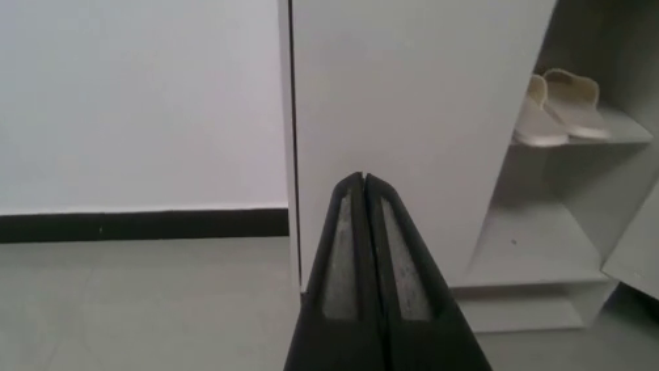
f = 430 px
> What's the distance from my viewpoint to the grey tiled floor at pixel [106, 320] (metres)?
The distance between the lens and the grey tiled floor at pixel [106, 320] is 0.801 metres.
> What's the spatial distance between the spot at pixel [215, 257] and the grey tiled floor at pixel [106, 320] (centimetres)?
distance from the spot at pixel [215, 257] to the grey tiled floor at pixel [106, 320] is roughly 23.6 centimetres
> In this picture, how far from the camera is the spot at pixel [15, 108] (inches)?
The spot at pixel [15, 108] appears at a camera distance of 30.2 inches.
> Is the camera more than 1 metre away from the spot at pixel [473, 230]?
No.
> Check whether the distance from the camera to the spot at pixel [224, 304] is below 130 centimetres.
Yes.
